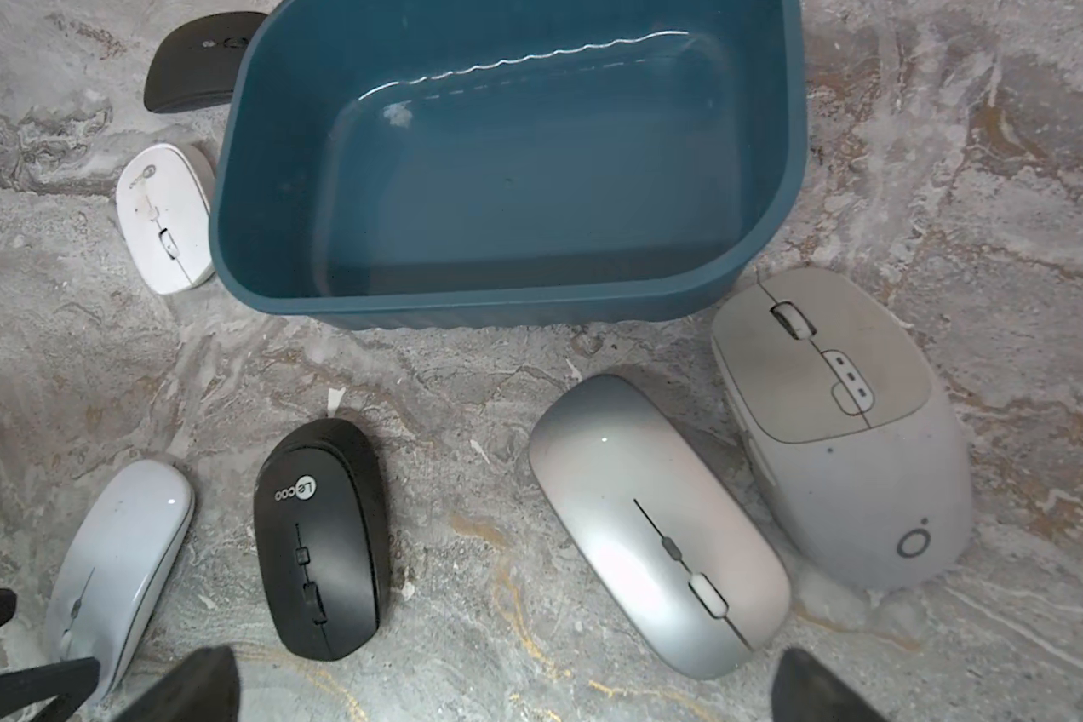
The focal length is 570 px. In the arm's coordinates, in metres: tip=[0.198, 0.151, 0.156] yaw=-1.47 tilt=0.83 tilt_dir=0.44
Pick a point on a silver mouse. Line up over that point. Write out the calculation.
Silver mouse: pixel (657, 531)
Spot straight below the gripper: (625, 605)
Gap right in the picture ≈ 0.013 m
Gap up in the picture ≈ 0.024 m
Picture right, in the arm's axes = (cos(yaw), sin(yaw)) = (cos(-1.47), sin(-1.47)) = (0.101, -0.995)
Picture up, in the arm's axes = (-sin(yaw), cos(yaw)) = (0.995, 0.101)
Move = gap right × picture right + gap up × picture up = 0.013 × (0.101, -0.995) + 0.024 × (0.995, 0.101) = (0.025, -0.011) m
New position = tip + move = (0.198, 0.151) + (0.025, -0.011) = (0.223, 0.140) m
Distance to move = √(0.025² + (-0.011)²) = 0.027 m
Lined up before the move (within 0.02 m)? 0.027 ≥ 0.02, so no
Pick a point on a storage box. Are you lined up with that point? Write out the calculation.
Storage box: pixel (478, 310)
Spot straight below the gripper: (625, 605)
Gap right in the picture ≈ -0.047 m
Gap up in the picture ≈ 0.102 m
Picture right, in the arm's axes = (cos(yaw), sin(yaw)) = (cos(-1.47), sin(-1.47)) = (0.101, -0.995)
Picture up, in the arm's axes = (-sin(yaw), cos(yaw)) = (0.995, 0.101)
Move = gap right × picture right + gap up × picture up = -0.047 × (0.101, -0.995) + 0.102 × (0.995, 0.101) = (0.097, 0.057) m
New position = tip + move = (0.198, 0.151) + (0.097, 0.057) = (0.295, 0.208) m
Distance to move = √(0.097² + 0.057²) = 0.113 m
Lined up (within 0.02 m)? 0.113 ≥ 0.02, so no
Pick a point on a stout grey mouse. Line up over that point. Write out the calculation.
Stout grey mouse: pixel (845, 425)
Spot straight below the gripper: (625, 605)
Gap right in the picture ≈ 0.077 m
Gap up in the picture ≈ 0.056 m
Picture right, in the arm's axes = (cos(yaw), sin(yaw)) = (cos(-1.47), sin(-1.47)) = (0.101, -0.995)
Picture up, in the arm's axes = (-sin(yaw), cos(yaw)) = (0.995, 0.101)
Move = gap right × picture right + gap up × picture up = 0.077 × (0.101, -0.995) + 0.056 × (0.995, 0.101) = (0.063, -0.071) m
New position = tip + move = (0.198, 0.151) + (0.063, -0.071) = (0.261, 0.080) m
Distance to move = √(0.063² + (-0.071)²) = 0.095 m
Lined up before the move (within 0.02 m)? 0.095 ≥ 0.02, so no
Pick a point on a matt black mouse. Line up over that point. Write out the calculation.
Matt black mouse: pixel (321, 540)
Spot straight below the gripper: (625, 605)
Gap right in the picture ≈ -0.129 m
Gap up in the picture ≈ 0.020 m
Picture right, in the arm's axes = (cos(yaw), sin(yaw)) = (cos(-1.47), sin(-1.47)) = (0.101, -0.995)
Picture up, in the arm's axes = (-sin(yaw), cos(yaw)) = (0.995, 0.101)
Move = gap right × picture right + gap up × picture up = -0.129 × (0.101, -0.995) + 0.020 × (0.995, 0.101) = (0.007, 0.130) m
New position = tip + move = (0.198, 0.151) + (0.007, 0.130) = (0.205, 0.281) m
Distance to move = √(0.007² + 0.130²) = 0.130 m
Lined up before the move (within 0.02 m)? 0.130 ≥ 0.02, so no
